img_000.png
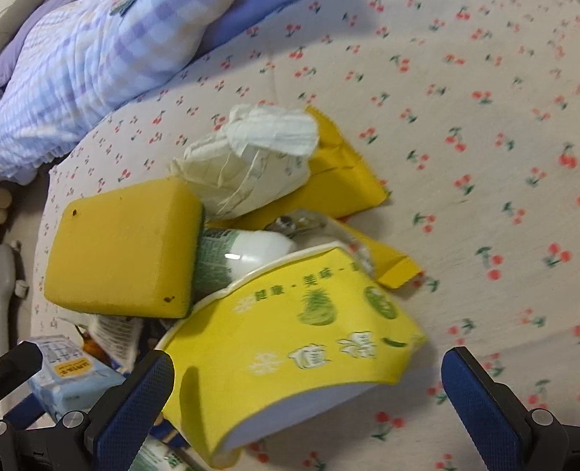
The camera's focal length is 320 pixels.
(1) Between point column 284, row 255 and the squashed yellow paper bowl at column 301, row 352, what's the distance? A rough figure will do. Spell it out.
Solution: five centimetres
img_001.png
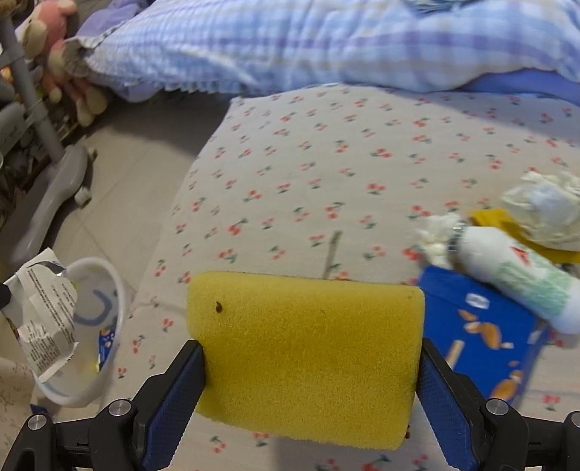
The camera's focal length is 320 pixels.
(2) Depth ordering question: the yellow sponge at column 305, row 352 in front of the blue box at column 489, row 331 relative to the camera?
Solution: yes
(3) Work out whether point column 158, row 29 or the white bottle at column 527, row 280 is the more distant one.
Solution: point column 158, row 29
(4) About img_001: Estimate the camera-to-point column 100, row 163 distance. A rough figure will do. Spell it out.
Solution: one hundred eleven centimetres
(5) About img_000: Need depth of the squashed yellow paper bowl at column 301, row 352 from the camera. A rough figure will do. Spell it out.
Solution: ten centimetres
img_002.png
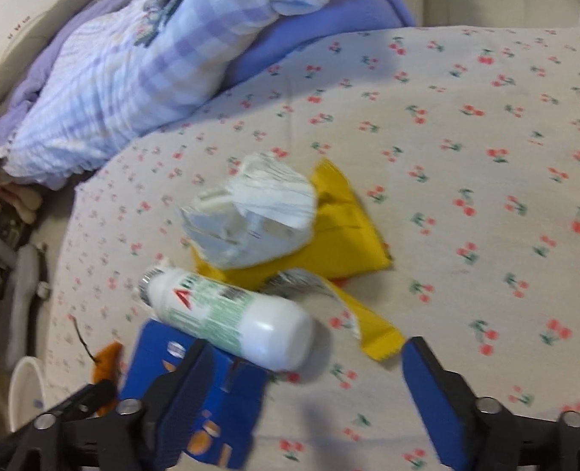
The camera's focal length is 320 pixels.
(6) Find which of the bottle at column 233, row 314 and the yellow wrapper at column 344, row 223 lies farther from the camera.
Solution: the yellow wrapper
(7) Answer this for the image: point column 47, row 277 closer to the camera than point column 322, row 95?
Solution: no
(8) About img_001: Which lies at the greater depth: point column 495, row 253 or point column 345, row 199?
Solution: point column 345, row 199
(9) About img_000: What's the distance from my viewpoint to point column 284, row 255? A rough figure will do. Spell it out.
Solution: fourteen centimetres
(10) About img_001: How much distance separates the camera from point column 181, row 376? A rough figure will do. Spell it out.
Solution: seven centimetres
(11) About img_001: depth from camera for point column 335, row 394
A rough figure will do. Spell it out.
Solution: eight centimetres
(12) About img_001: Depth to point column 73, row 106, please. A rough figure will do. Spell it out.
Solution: one hundred twenty-two centimetres
